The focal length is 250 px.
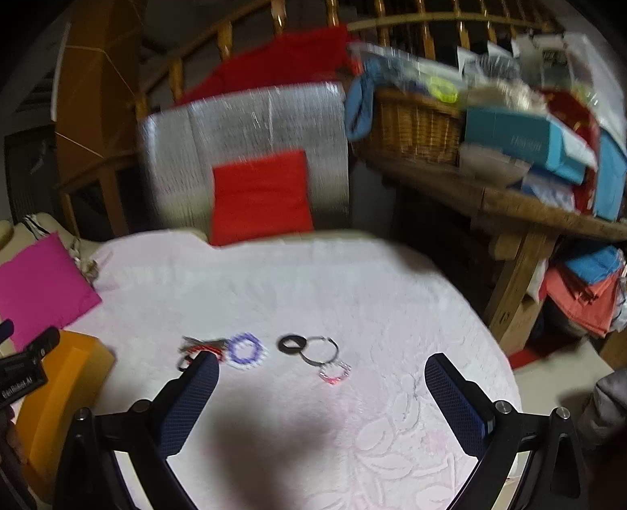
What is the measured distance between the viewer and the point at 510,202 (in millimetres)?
341

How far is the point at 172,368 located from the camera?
13.75 inches

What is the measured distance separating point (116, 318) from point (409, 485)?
0.699m

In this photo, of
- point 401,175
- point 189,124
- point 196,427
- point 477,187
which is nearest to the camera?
point 196,427

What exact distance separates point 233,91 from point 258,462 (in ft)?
4.002

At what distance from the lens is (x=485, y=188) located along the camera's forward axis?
343 millimetres

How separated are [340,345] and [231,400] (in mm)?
197

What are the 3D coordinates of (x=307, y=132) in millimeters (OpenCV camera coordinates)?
(-27, -538, 999)

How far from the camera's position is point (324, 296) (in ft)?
1.692

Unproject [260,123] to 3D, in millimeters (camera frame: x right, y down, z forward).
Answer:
(-231, -581, 971)

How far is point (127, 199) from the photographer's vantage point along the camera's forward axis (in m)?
0.937

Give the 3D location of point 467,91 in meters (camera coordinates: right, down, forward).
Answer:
(0.448, -0.504, 0.516)

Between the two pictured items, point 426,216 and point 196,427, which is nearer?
point 196,427

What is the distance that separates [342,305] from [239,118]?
0.932 metres

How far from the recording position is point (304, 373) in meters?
0.344

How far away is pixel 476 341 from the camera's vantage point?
0.367 metres

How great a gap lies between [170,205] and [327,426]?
122.0cm

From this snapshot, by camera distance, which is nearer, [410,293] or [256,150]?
[410,293]

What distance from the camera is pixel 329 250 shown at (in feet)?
2.318

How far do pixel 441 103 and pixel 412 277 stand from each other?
518 millimetres

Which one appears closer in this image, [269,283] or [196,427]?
[196,427]

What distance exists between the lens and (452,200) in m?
0.445

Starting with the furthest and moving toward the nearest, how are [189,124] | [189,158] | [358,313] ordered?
[189,158]
[189,124]
[358,313]
